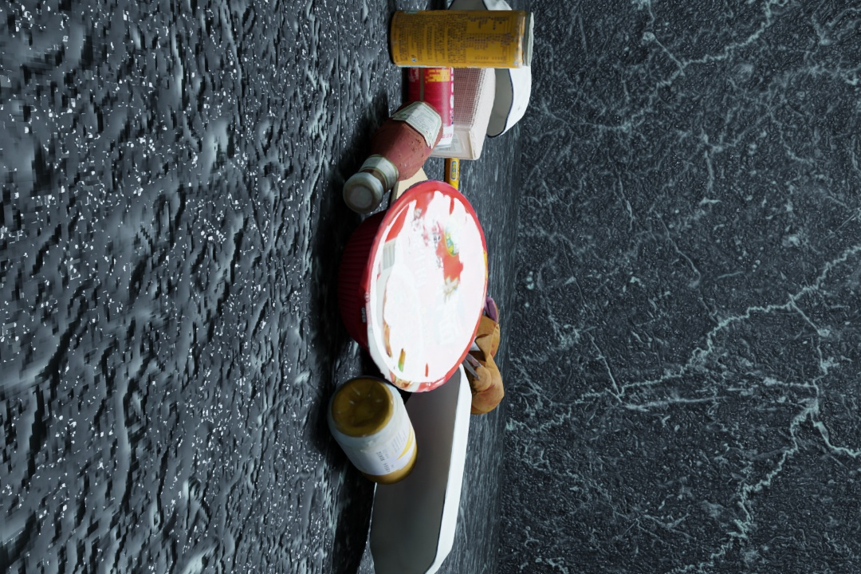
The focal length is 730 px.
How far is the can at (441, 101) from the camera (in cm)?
85.3
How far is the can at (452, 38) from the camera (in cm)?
76.9
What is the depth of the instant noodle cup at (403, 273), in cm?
67.9
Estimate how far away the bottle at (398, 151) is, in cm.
70.1
